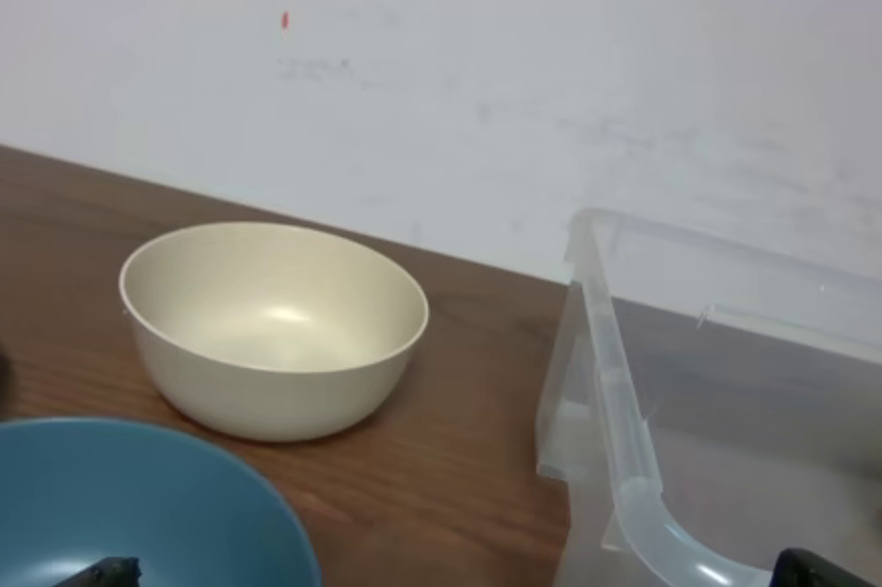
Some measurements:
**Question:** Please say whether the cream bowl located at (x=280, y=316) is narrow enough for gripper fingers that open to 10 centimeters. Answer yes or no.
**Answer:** no

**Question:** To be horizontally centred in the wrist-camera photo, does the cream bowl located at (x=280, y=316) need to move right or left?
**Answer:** right

